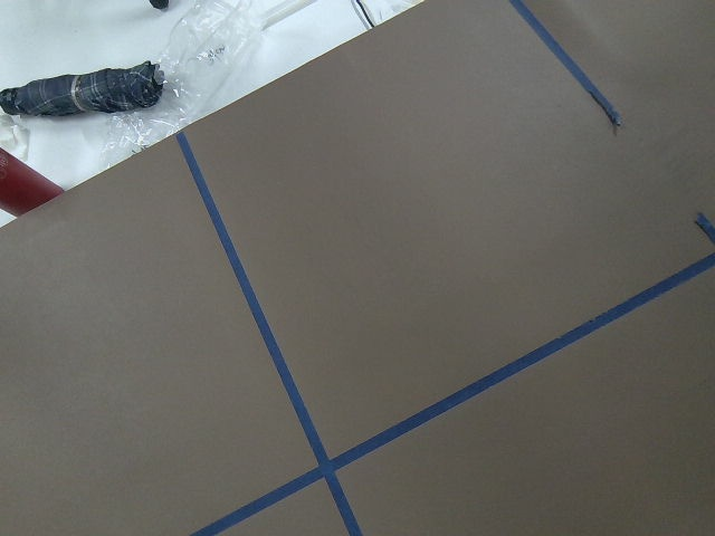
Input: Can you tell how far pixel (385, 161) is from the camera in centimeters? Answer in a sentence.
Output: It's 53.9 centimetres away.
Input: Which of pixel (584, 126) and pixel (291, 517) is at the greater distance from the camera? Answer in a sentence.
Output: Pixel (584, 126), it's more distant.
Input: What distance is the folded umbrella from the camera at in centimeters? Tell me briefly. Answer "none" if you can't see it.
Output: About 71.3 centimetres from the camera.
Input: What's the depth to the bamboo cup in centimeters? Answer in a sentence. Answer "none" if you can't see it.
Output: none
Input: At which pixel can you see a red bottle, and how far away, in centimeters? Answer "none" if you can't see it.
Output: (17, 183), 61.7 centimetres
